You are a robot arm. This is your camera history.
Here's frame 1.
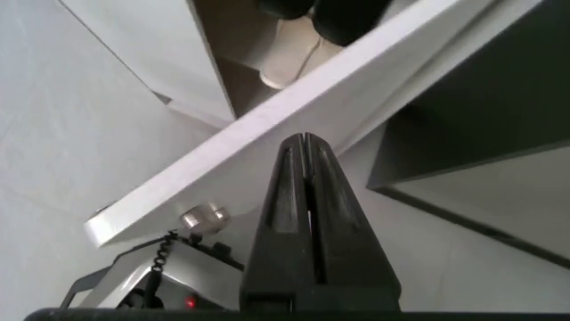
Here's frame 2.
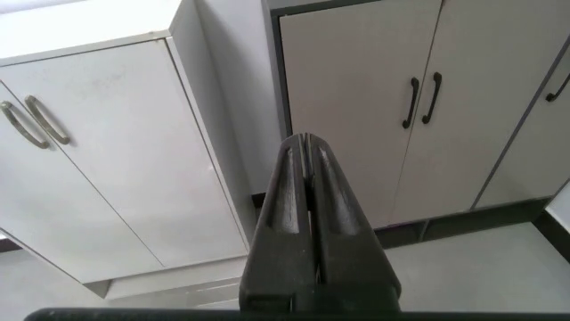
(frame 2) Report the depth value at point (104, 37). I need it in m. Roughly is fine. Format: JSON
{"answer_m": 0.47}
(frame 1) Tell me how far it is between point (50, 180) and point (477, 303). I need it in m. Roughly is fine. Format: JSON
{"answer_m": 1.30}
